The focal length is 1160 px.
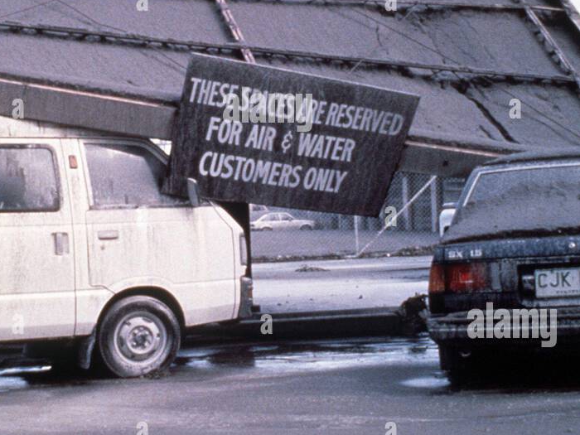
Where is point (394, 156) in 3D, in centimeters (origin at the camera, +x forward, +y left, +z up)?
(1061, -96, 56)

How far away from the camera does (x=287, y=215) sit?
150ft

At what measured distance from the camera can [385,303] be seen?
545 inches

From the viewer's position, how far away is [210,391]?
26.4 ft

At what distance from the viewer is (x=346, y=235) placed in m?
33.3

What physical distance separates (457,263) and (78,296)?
2.94 meters

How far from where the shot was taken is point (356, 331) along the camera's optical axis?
1214cm

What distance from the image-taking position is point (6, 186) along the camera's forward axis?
27.8ft

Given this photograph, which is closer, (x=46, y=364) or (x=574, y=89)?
(x=46, y=364)

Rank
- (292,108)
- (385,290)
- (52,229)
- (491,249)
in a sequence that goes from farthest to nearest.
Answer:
(385,290) > (292,108) > (52,229) > (491,249)

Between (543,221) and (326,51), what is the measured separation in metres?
4.56

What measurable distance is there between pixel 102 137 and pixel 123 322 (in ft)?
4.74

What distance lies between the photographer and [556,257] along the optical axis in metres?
7.02

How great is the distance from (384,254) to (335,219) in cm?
1310

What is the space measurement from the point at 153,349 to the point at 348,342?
9.96 ft

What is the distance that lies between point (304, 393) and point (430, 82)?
15.7ft

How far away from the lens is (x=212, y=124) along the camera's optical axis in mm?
9858

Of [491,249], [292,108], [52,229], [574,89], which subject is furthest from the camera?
[574,89]

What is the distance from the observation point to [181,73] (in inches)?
417

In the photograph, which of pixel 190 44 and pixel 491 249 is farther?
pixel 190 44

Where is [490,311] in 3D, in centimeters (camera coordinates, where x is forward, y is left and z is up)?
(709, -121, -56)

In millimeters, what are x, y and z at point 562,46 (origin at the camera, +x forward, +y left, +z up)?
(12752, -2998, 1879)

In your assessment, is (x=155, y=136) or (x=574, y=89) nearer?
(x=155, y=136)
